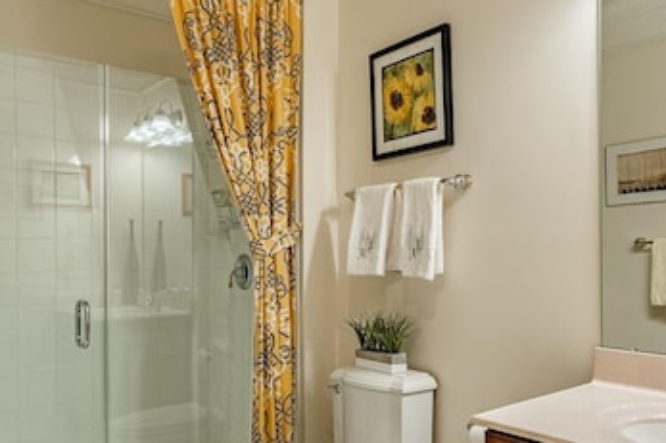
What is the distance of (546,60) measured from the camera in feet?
5.86

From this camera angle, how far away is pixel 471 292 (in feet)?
6.53

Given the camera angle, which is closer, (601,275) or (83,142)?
(601,275)

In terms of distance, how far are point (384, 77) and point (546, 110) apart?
76 centimetres

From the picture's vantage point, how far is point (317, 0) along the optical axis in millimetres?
2587

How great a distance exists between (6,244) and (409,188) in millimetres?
1685

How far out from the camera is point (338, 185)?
2.58m

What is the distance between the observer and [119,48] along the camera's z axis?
3.04m

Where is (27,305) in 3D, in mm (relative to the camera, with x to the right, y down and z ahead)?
(-1245, 361, 2668)

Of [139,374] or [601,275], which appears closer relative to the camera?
[601,275]

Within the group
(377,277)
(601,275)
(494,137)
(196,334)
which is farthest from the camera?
(196,334)

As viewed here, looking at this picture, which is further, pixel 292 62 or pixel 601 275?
pixel 292 62

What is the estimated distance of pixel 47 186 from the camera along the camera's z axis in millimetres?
2691

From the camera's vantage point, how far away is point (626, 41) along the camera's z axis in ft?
5.23

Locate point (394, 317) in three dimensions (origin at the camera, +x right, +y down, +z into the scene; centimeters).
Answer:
(24, 37, 227)

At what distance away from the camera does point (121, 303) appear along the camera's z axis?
2681 mm

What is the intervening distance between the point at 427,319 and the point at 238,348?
38.2 inches

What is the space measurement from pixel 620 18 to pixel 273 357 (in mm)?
1642

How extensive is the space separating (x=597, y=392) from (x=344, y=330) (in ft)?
3.97

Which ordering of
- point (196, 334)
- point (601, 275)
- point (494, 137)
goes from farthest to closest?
point (196, 334)
point (494, 137)
point (601, 275)

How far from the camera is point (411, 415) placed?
202cm

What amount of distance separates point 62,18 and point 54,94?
43cm

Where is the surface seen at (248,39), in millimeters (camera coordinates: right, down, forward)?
(-304, -685, 2397)
